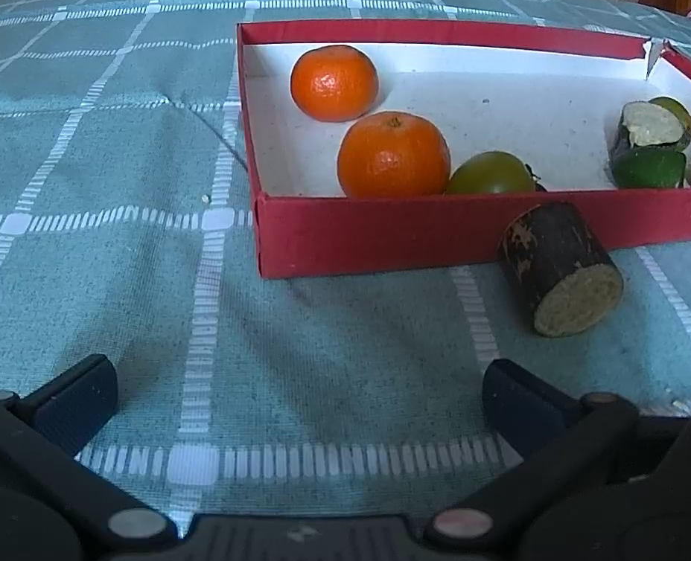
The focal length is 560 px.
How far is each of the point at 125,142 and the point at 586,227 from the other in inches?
8.22

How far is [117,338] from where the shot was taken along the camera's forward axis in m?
0.163

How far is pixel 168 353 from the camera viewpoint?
160 mm

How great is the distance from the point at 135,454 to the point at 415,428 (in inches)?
2.96

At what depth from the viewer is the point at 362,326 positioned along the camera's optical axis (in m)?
0.176

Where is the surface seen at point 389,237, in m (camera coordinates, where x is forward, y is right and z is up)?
(0.180, 0.014, 0.014)

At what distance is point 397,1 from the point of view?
0.476 metres

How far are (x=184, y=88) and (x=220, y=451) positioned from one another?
22.9 centimetres

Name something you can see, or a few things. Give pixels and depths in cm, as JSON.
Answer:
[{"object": "checked bedcover", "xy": [18, 176], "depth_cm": 22.4}, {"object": "dark cut cylinder", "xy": [562, 269], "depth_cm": 15.9}]

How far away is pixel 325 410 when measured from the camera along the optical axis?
5.95 inches

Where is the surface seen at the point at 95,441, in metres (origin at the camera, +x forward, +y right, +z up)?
(0.135, -0.066, -0.045)

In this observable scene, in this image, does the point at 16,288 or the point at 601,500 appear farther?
the point at 16,288

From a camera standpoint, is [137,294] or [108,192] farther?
[108,192]

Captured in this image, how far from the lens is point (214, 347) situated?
164mm

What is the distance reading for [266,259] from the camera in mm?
180

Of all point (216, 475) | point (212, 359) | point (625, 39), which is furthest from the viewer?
point (625, 39)

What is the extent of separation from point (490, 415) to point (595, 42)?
32.0 centimetres

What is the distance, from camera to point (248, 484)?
0.433ft
